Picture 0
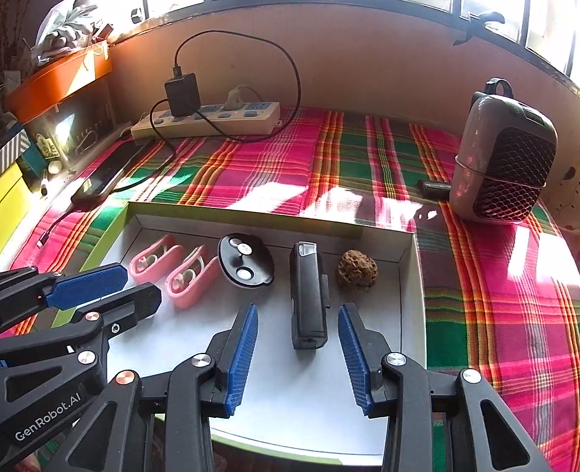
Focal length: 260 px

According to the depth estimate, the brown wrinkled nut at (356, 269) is 6.2 inches from the camera.
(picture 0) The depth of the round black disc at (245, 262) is 6.9 inches.
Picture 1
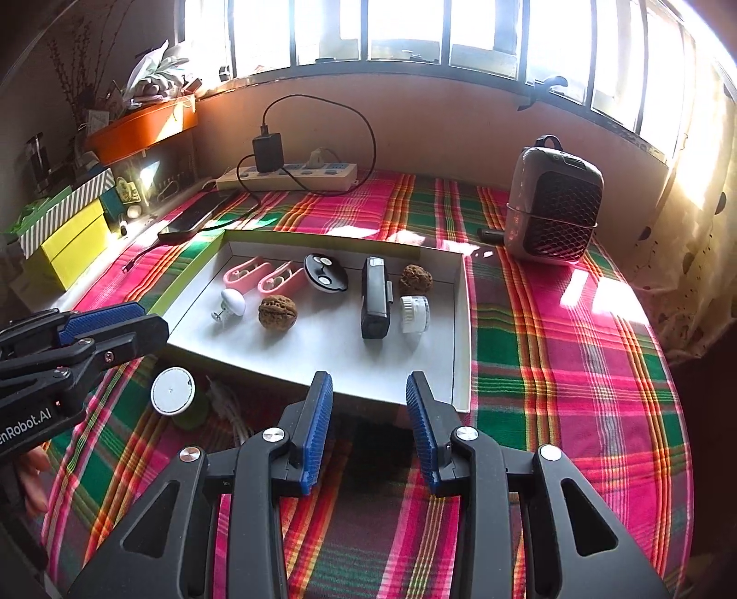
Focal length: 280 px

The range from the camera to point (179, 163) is 17.8 inches.
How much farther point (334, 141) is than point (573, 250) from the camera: 8.2 inches.
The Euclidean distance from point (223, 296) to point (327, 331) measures 3.5 inches.
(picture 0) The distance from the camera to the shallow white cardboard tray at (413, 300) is 5.8 inches.
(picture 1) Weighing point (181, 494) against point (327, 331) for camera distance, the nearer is point (181, 494).
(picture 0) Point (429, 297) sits 6.8 inches from the camera.
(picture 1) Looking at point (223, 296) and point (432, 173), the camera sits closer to point (223, 296).
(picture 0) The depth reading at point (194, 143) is 13.6 inches.
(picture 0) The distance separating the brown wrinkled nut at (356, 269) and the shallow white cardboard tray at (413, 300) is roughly 1.7 inches.
